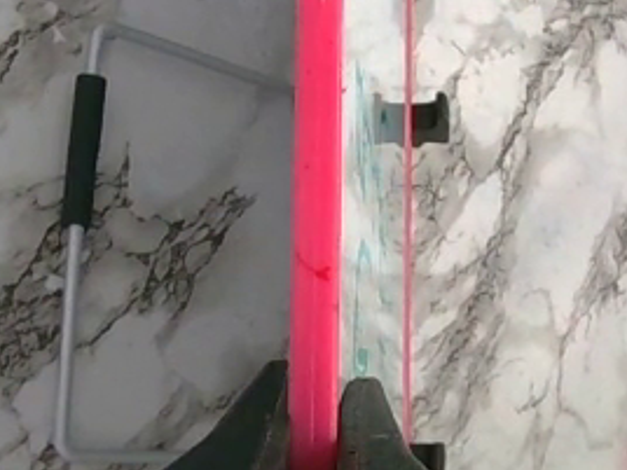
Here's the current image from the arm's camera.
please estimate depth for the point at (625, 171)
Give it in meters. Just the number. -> 0.566
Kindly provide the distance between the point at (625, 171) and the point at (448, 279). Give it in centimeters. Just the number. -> 18.9
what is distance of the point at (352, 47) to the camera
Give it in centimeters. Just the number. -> 13.0
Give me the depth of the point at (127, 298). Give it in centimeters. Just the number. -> 32.9
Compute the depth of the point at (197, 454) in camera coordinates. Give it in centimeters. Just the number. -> 10.4
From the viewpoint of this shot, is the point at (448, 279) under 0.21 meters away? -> No.
